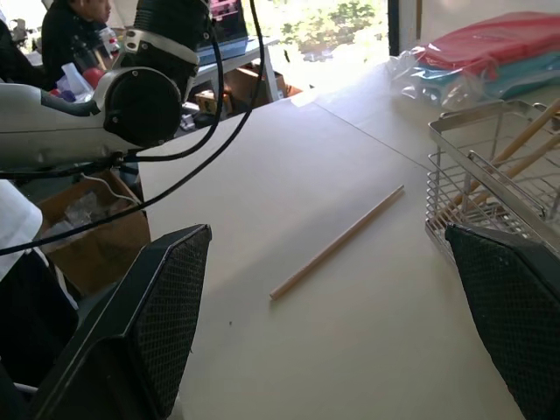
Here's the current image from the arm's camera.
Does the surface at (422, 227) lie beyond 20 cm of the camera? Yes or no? yes
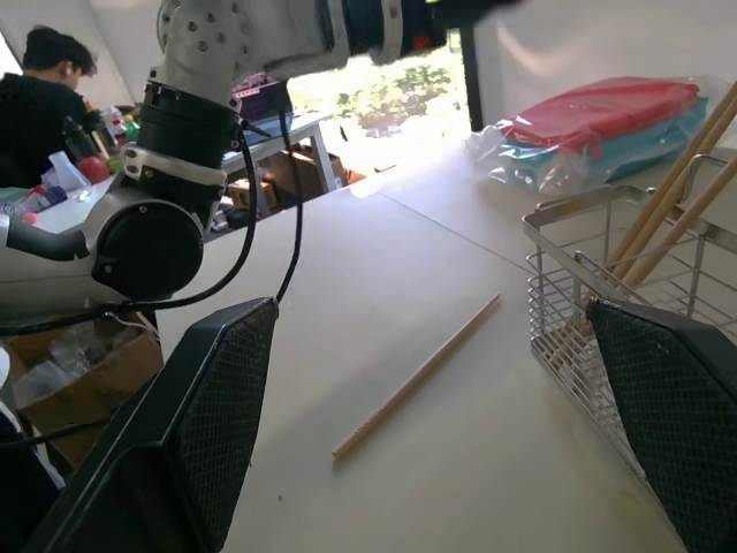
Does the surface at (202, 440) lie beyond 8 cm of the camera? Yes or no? no
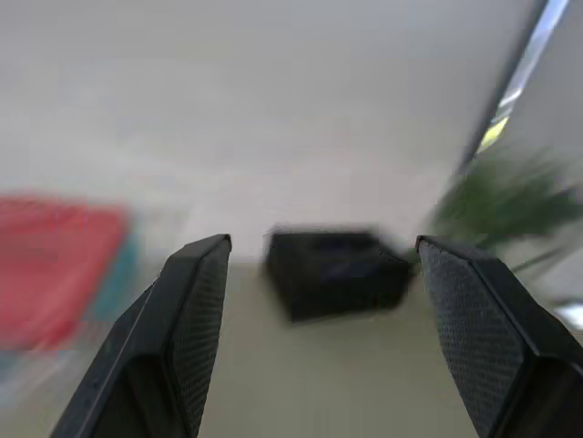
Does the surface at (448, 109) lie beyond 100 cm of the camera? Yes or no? no
